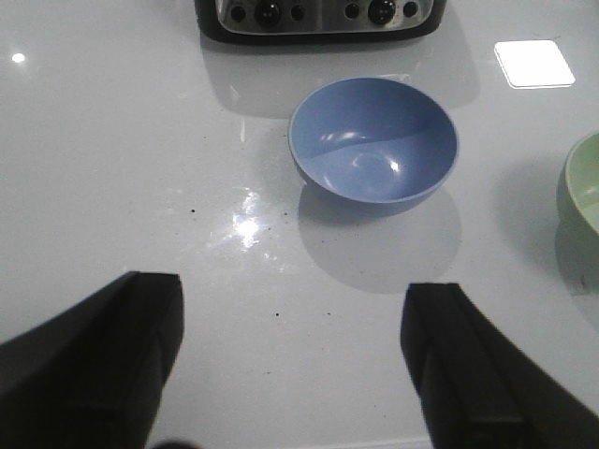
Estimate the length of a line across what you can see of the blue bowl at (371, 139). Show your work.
Physical size ≈ 13.4 cm
Edges: (291, 120), (455, 161)
Size in the image = √((455 - 291)² + (161 - 120)²) = 169 px
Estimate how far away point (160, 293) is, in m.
0.10
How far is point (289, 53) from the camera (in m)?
0.51
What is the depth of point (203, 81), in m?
0.48
